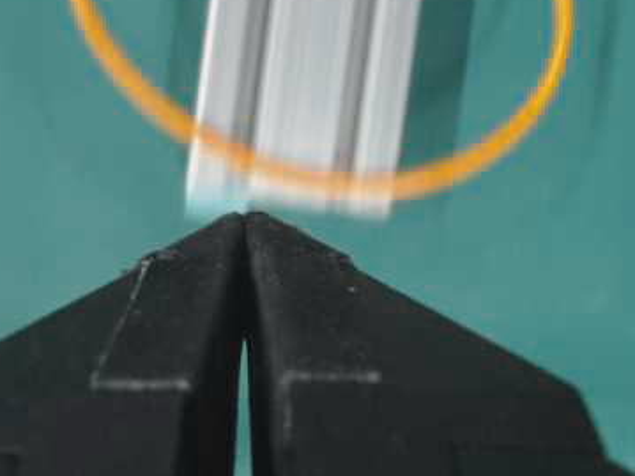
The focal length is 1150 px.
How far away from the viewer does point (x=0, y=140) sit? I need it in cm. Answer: about 37.0cm
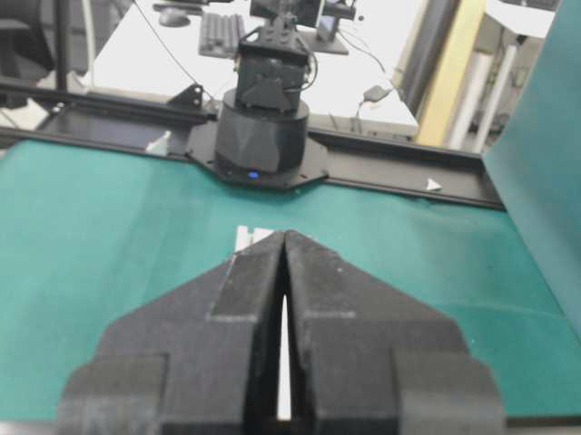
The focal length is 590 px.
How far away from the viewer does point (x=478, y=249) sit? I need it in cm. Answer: about 71.3cm
